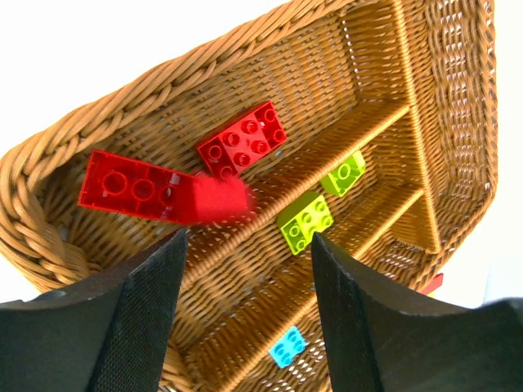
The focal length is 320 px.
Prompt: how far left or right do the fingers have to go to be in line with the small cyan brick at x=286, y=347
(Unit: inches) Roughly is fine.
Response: 1 inch to the right

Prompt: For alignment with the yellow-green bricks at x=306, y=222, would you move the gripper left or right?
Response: right

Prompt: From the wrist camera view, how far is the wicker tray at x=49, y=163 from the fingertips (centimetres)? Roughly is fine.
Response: roughly 9 centimetres

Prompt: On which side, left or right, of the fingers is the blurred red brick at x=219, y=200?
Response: left

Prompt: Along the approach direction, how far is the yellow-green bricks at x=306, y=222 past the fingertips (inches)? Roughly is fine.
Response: roughly 3 inches

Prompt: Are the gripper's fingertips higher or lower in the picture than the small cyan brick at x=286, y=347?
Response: higher

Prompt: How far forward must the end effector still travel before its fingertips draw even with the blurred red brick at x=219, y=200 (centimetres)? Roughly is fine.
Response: roughly 4 centimetres

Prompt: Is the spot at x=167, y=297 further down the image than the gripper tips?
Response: yes

